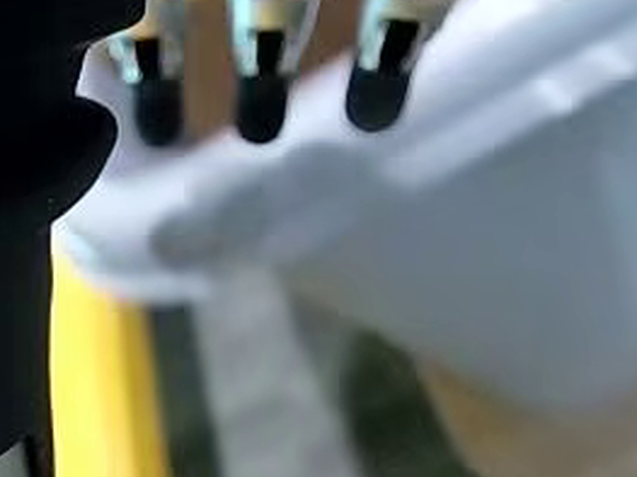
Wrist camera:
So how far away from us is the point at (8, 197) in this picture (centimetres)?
5.5 centimetres
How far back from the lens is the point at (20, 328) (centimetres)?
6.6 centimetres
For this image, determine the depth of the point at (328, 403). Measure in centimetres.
68.1 centimetres
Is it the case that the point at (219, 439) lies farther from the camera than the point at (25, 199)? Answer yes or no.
yes
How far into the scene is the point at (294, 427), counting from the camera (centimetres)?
68.5 centimetres
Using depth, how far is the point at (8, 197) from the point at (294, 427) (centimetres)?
65.4 centimetres
